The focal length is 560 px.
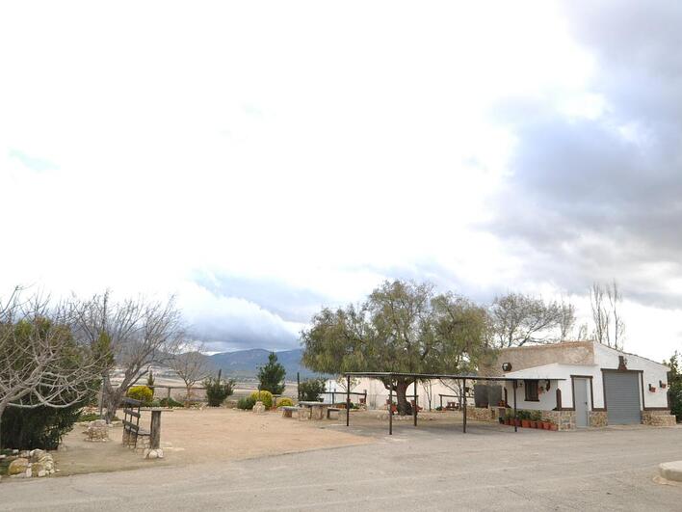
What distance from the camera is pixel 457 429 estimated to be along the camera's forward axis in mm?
21191

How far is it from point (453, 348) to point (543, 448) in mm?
9056

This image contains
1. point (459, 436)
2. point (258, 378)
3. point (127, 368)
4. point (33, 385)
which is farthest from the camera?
point (258, 378)

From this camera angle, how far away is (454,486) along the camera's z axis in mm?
9750

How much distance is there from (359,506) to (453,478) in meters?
3.01

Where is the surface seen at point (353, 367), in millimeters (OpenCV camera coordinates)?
(528, 4904, 24516)

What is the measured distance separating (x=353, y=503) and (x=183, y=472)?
4.11 m

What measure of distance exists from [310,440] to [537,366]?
12.4m

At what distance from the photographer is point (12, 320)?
12329 mm

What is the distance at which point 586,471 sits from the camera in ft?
38.5

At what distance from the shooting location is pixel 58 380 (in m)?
13.1

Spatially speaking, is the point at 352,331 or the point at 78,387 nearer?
the point at 78,387

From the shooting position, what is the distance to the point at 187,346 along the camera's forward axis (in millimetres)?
46087

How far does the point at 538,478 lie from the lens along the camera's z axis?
10.7 metres

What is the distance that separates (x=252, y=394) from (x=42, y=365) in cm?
2155

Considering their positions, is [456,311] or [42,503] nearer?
[42,503]

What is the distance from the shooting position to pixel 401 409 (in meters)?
26.6

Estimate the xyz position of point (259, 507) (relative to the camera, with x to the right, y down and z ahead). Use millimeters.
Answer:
(-1157, 3579, 7957)

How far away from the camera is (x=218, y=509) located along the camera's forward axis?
25.7ft

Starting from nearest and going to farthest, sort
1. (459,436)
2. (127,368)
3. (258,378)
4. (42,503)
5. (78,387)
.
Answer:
(42,503), (78,387), (459,436), (127,368), (258,378)

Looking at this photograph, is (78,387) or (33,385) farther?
(78,387)

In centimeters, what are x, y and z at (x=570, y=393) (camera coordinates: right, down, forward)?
(964, 579, 2355)

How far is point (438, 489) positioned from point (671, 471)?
452 cm
